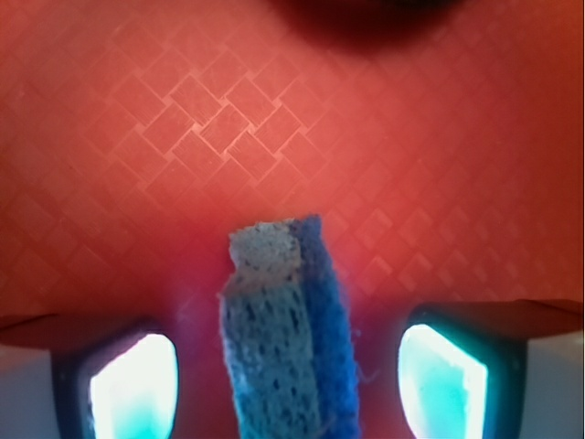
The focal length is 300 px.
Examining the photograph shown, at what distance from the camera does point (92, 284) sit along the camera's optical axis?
0.074 metres

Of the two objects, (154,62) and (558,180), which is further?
(558,180)

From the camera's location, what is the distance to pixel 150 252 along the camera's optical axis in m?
0.076

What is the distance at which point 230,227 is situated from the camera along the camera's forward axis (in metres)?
0.079

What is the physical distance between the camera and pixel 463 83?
8.9 cm

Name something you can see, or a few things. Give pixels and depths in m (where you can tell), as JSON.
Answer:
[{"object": "red tray", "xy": [182, 118], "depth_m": 0.075}, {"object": "blue sponge", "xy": [288, 338]}]

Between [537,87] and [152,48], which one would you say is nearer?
[152,48]

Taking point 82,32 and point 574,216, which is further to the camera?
point 574,216

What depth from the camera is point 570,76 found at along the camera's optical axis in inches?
3.83

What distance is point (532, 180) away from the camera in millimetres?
96

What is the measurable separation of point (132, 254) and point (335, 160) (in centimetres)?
5.9

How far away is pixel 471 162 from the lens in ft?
0.299

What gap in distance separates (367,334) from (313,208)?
0.041 m

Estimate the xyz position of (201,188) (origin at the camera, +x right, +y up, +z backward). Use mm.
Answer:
(-20, 9, -77)

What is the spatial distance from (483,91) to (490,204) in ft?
0.119

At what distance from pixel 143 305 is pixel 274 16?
0.084 metres

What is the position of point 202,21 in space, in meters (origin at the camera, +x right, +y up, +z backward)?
(-0.019, 0.052, -0.075)

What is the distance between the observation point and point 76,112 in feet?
0.230
